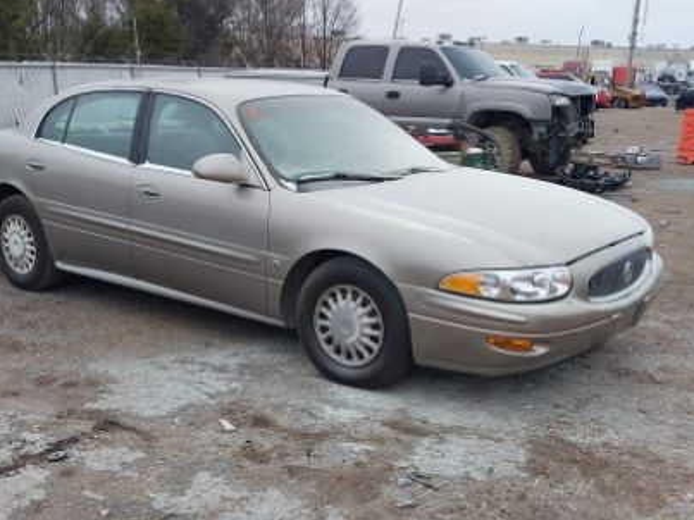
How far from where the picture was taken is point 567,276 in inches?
172

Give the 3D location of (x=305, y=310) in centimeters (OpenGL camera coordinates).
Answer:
(-23, -28, -477)

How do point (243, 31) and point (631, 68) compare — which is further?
point (631, 68)

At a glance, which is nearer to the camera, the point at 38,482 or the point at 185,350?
the point at 38,482

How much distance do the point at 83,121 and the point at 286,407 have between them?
108 inches

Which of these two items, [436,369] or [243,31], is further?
[243,31]

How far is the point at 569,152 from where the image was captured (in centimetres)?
1304

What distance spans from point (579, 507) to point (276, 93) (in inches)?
127

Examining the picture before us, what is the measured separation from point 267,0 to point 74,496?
4028cm

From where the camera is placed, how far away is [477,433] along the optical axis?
4.22 meters

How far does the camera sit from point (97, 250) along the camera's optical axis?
19.0ft

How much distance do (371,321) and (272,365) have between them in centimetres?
77

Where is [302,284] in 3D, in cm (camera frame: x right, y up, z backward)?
(-25, -14, -488)

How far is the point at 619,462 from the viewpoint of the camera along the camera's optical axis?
397cm

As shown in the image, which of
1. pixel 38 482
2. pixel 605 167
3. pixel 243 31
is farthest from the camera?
pixel 243 31

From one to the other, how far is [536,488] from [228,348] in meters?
2.26

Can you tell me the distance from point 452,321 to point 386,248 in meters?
0.50

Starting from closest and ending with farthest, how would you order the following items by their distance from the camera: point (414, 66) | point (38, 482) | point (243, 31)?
1. point (38, 482)
2. point (414, 66)
3. point (243, 31)

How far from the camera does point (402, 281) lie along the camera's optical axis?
4.39 metres

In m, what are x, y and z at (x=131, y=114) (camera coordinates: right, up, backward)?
(-1.39, 0.94, -5.70)

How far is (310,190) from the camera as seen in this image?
4949mm

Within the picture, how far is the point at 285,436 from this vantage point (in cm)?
411

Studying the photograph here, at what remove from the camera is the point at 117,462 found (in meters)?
3.81
